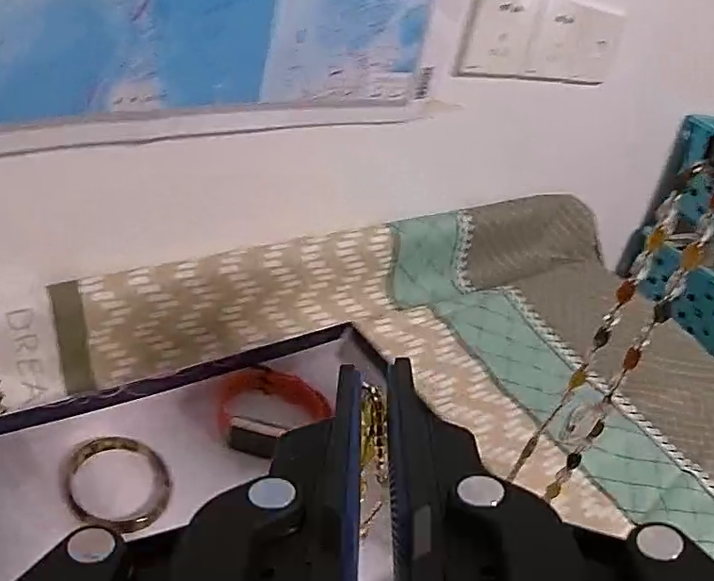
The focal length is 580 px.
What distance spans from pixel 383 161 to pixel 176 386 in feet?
0.828

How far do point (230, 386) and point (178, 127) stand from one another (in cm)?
16.7

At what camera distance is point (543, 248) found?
2.122 feet

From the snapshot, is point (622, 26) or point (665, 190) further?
point (665, 190)

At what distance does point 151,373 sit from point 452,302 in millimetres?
260

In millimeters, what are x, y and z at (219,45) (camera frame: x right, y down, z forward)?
(-86, -149, 327)

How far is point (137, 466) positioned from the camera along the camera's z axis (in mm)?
308

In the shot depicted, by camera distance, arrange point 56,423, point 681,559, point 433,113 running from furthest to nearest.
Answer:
point 433,113 → point 56,423 → point 681,559

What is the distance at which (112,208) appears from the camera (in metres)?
0.353

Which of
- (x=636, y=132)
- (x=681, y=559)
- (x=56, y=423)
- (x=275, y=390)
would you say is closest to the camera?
(x=681, y=559)

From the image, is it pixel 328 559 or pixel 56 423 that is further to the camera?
pixel 56 423

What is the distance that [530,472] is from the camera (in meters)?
0.376

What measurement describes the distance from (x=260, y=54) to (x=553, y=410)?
0.335 metres

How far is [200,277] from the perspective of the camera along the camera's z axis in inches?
15.91

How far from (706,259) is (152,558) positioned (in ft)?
3.307

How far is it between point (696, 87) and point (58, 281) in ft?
3.011

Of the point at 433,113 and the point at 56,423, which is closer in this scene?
the point at 56,423

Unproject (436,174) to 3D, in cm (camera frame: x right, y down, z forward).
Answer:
(7.4, -10.7, 52.6)

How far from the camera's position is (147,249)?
38.7cm

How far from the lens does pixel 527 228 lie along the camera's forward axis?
2.056 feet

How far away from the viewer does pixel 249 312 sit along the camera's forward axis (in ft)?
1.460

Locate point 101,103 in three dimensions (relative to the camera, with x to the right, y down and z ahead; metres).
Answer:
(-0.152, -0.107, 0.304)

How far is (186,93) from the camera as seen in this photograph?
0.334 metres
